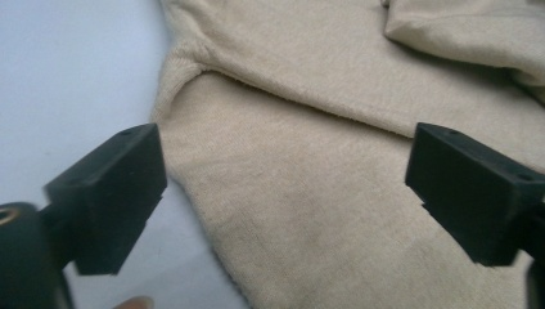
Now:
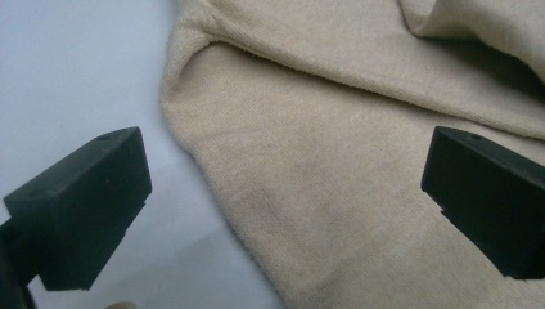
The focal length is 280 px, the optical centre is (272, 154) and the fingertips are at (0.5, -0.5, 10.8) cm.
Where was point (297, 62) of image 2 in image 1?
[287, 92]
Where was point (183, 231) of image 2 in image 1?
[170, 263]
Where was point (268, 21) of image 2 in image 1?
[259, 51]
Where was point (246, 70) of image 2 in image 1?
[237, 98]
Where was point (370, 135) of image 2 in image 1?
[358, 165]
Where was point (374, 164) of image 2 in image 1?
[362, 194]
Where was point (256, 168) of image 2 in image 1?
[245, 198]
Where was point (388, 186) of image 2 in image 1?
[376, 216]
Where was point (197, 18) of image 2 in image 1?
[190, 49]
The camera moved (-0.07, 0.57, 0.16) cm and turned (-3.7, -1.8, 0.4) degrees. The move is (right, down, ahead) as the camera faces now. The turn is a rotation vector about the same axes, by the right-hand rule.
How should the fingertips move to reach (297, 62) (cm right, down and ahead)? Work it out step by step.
Same point in image 1: (287, 92)
Lens distortion: small, but the point shifts too little to triangulate reliably
Depth by eye ≈ 16.0 cm
Right of the camera = (x − centre x) × depth / focal length = (297 − 272) × 16.0 / 280 = 1.4 cm
Down from the camera = (y − centre y) × depth / focal length = (62 − 154) × 16.0 / 280 = -5.3 cm
Offset = (right, down, depth) − fingertips = (1.4, -5.3, 16.0) − (0.5, -0.5, 10.8) = (0.9, -4.8, 5.2) cm
Between the fingers? no
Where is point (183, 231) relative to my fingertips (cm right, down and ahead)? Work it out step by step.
Same point in image 1: (170, 263)
Lens distortion: small, but the point shifts too little to triangulate reliably
Depth by eye ≈ 11.4 cm
Right of the camera = (x − centre x) × depth / focal length = (183 − 272) × 11.4 / 280 = -3.6 cm
Down from the camera = (y − centre y) × depth / focal length = (231 − 154) × 11.4 / 280 = 3.1 cm
Offset = (right, down, depth) − fingertips = (-3.6, 3.1, 11.4) − (0.5, -0.5, 10.8) = (-4.1, 3.6, 0.6) cm
Between the fingers? no
